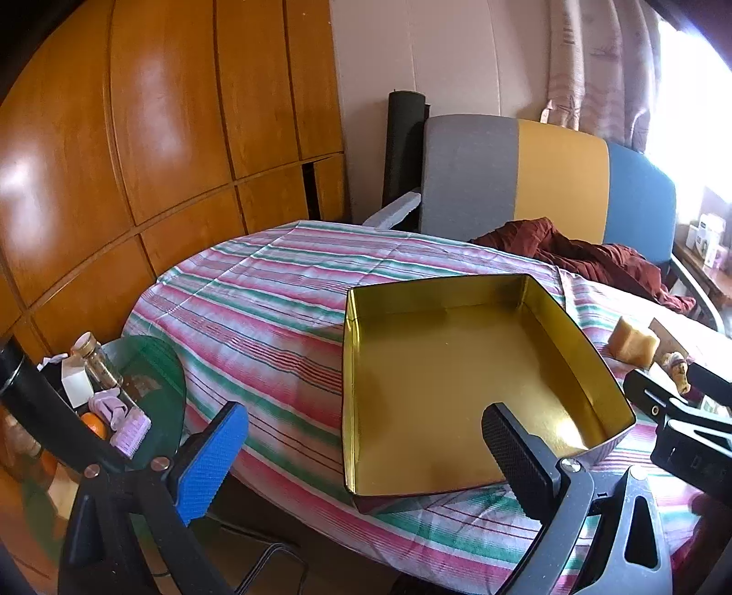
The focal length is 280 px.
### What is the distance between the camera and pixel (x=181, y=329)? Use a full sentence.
The camera is separated from pixel (x=181, y=329) by 16.6 in.

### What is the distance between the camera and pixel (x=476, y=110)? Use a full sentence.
The camera is separated from pixel (x=476, y=110) by 36.5 in.

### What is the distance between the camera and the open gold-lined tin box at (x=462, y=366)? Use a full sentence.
The camera is separated from the open gold-lined tin box at (x=462, y=366) by 12.4 in.

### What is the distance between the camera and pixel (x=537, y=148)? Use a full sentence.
The camera is separated from pixel (x=537, y=148) by 29.2 in.

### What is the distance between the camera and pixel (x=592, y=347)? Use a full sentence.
The camera is separated from pixel (x=592, y=347) by 9.4 in.

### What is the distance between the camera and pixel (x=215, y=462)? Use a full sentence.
The camera is separated from pixel (x=215, y=462) by 3.1 in.

